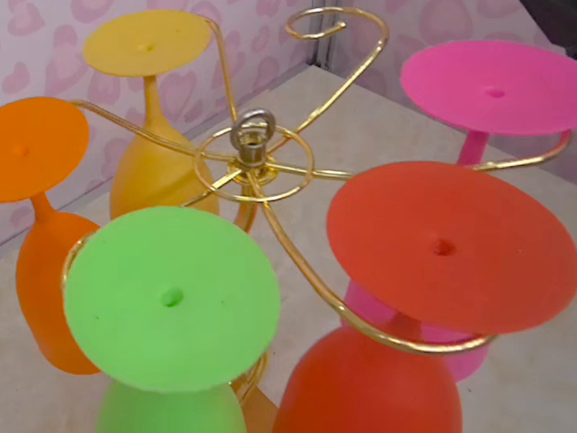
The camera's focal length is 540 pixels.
1. Please identify which of the point at x=130, y=38 and the point at x=498, y=412 is nearest the camera.
[A] the point at x=130, y=38 [B] the point at x=498, y=412
[A] the point at x=130, y=38
2. So how far away from us is the point at x=229, y=414 in this picture?
[A] 47.1cm [B] 14.5cm [C] 8.0cm [D] 26.1cm
[D] 26.1cm
3. The point at x=422, y=401 vs the point at x=124, y=289: is the first one farther from the camera?
[A] No [B] Yes
[B] Yes
4. I need to know if the point at x=281, y=25 is closer than 140cm to the camera.
[A] Yes [B] No
[A] Yes
5. How far does the camera sit from the point at x=436, y=212?
[A] 22.7cm [B] 33.3cm [C] 15.5cm
[A] 22.7cm
